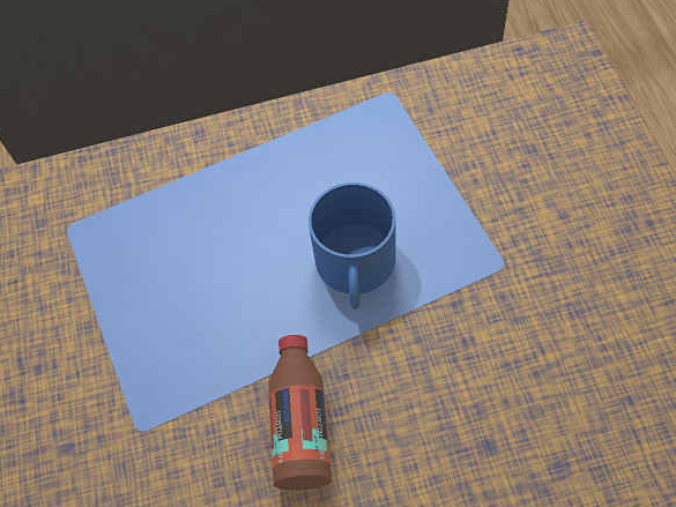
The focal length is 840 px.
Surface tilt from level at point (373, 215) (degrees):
90
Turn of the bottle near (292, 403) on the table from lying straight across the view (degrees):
85
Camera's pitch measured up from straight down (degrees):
29
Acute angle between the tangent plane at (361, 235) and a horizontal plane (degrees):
0
